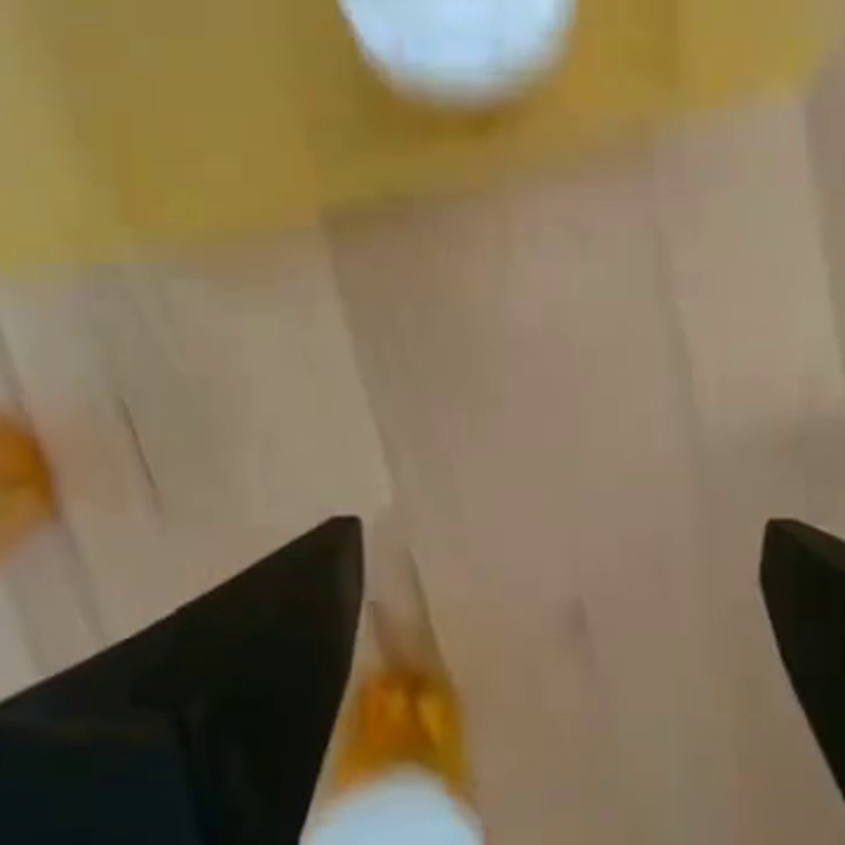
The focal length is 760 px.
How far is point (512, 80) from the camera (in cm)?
14.3
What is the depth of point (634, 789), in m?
0.253
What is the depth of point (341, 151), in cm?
20.6
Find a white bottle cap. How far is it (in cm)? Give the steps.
Location: (461, 50)
Edges: (364, 53), (562, 53)
Size in pixels = 562 - 364 = 198 px
Actual size ~ 3.8 cm
Depth = focal length * actual size / size in pixels = 760 * 3.8 / 198 = 14.6 cm
